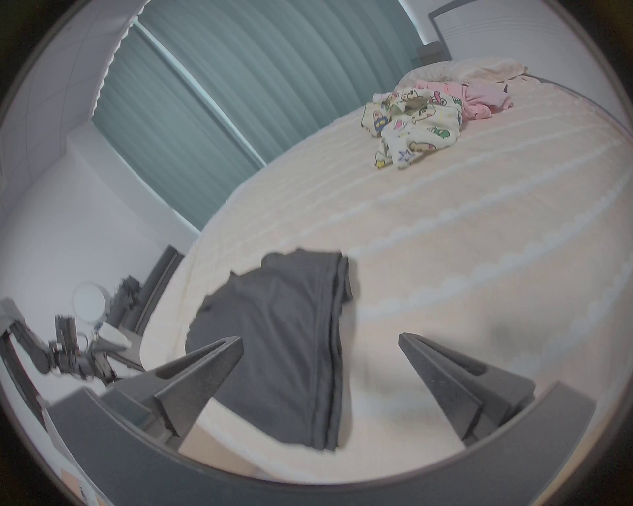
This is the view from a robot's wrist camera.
depth of point column 443, row 274
Answer in cm. No need to be exact.
Answer: Somewhere near 13 centimetres.
Compute the depth of point column 195, row 266 in camera coordinates. Answer in cm. No need to be exact.
Answer: Approximately 63 centimetres.
Depth reading at point column 314, row 195 (cm)? No need to be exact.
Answer: Approximately 37 centimetres.
Give me the range from the camera to point column 333, row 407. Answer in cm. No need to be exact.
Answer: Point column 333, row 407 sits about 10 centimetres away.
At what distance from the camera does point column 289, row 128 appear (cm)? No need to be exact.
Answer: 132 centimetres, roughly.
Between point column 346, row 354 and point column 195, row 266, how far is it (cm)? No need to be exact.
Answer: I'd say 73 centimetres.
